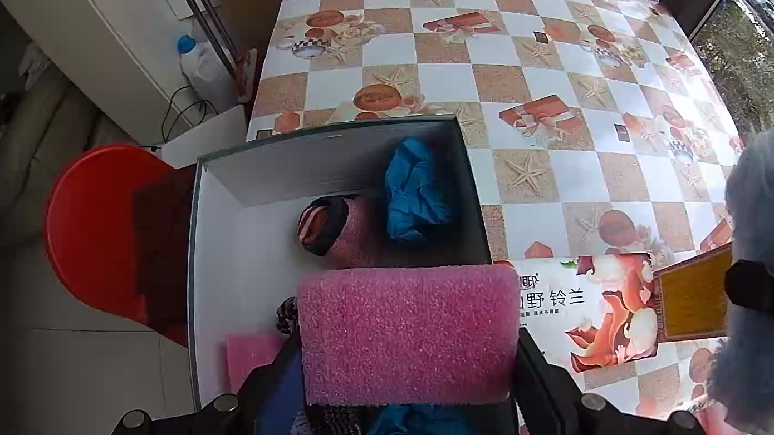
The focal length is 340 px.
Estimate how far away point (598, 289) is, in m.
0.238
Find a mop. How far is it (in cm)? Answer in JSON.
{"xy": [195, 7], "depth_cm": 53.4}
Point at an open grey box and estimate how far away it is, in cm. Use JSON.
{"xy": [195, 257], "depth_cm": 21.0}
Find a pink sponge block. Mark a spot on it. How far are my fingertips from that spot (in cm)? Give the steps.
Where the fingertips would meet: pixel (407, 336), depth ≈ 13.1 cm
Pink sponge block: pixel (409, 332), depth ≈ 9.9 cm
Ahead = object depth - fingertip depth = 9.9 - 13.1 = -3.2 cm
Right of the fingertips ≈ 0.1 cm
Down from the fingertips ≈ -0.9 cm
Straight-line distance = √(ahead² + right² + down²) = √((-3.2)² + 0.1² + (-0.9)²) = 3.3 cm
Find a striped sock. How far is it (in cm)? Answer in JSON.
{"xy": [328, 232], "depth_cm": 26.7}
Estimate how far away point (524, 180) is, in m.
0.333
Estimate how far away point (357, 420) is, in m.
0.203
